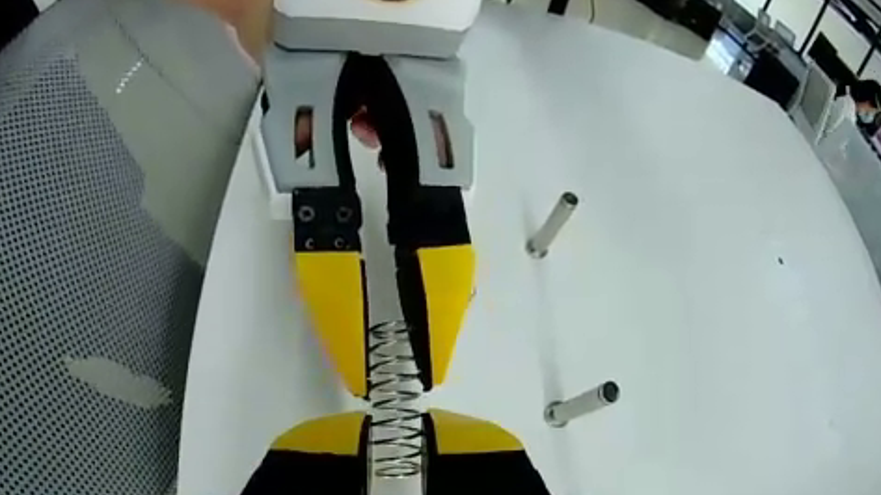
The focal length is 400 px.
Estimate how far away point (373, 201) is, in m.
0.274
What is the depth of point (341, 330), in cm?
11.6
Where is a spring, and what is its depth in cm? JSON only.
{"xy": [393, 378], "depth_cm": 12.2}
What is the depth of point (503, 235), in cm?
26.8
